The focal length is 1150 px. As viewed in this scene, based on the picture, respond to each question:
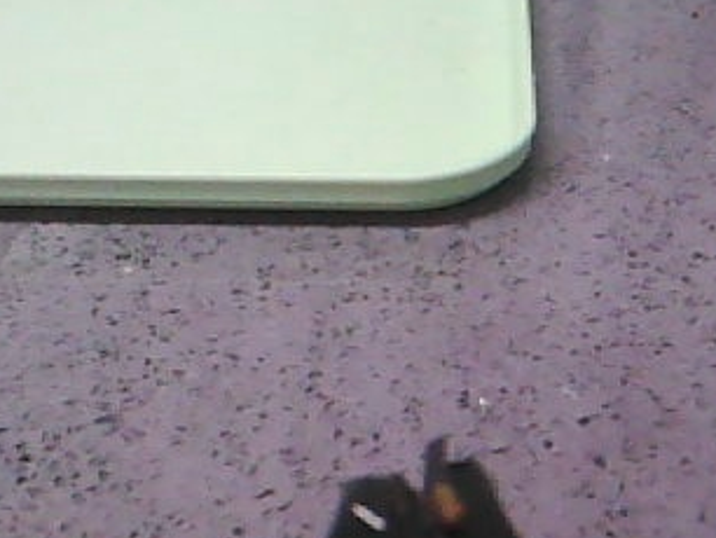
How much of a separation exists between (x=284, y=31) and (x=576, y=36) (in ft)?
0.320

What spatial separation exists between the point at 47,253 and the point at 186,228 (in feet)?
0.109

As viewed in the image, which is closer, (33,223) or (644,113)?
(33,223)

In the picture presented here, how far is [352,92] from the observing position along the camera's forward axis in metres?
0.344

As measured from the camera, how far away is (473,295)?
257 mm

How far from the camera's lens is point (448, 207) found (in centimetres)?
28.9

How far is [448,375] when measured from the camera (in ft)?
0.768

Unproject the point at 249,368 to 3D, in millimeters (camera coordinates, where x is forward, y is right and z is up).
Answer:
(240, -22, -21)

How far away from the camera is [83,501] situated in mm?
210

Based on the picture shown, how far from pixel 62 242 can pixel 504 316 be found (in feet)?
0.364

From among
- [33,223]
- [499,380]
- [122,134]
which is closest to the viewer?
[499,380]

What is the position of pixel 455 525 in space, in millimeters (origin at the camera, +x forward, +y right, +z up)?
(99, 8, -22)

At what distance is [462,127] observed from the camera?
1.055 feet

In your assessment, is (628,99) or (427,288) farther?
(628,99)

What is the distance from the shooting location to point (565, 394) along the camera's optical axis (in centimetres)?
22.7

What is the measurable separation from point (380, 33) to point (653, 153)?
11.3 centimetres

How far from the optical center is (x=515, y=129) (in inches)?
12.32

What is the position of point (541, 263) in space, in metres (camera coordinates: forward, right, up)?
(0.266, 0.043, 0.001)

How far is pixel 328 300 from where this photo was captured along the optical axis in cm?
25.8

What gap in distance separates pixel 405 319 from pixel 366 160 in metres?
0.071

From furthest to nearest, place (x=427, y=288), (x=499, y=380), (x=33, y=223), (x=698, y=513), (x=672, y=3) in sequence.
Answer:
(x=672, y=3) > (x=33, y=223) > (x=427, y=288) > (x=499, y=380) > (x=698, y=513)

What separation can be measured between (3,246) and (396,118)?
11.4 centimetres

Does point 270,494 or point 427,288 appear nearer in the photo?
point 270,494
